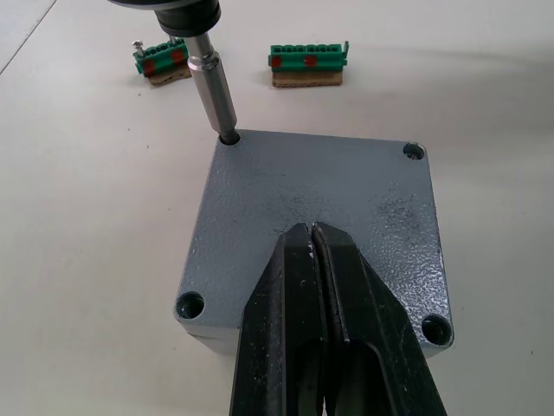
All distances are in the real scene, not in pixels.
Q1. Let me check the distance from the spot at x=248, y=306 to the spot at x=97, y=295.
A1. 10.5 centimeters

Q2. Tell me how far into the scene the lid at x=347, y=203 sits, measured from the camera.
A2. 11.5 centimeters

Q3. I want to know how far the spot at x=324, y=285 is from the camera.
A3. 7.1 centimeters

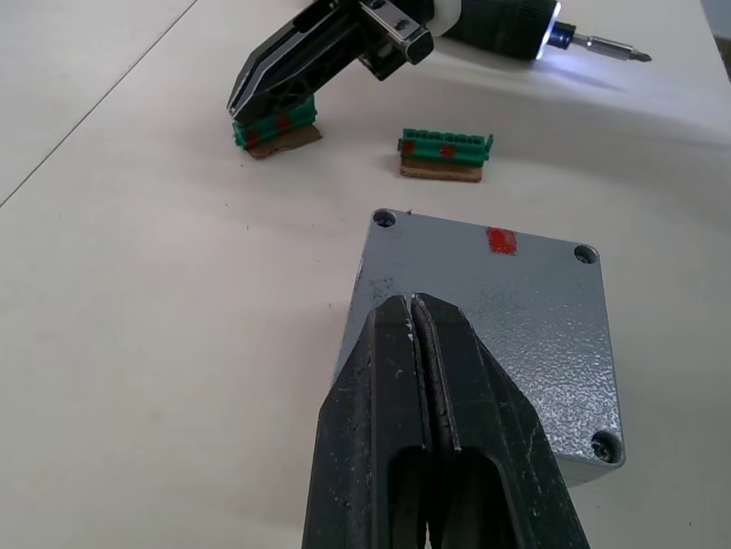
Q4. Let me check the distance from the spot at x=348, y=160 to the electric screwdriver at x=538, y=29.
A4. 14.5 centimeters

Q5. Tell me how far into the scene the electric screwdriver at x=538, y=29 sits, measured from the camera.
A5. 26.4 centimeters

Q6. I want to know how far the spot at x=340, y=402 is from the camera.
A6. 6.6 centimeters

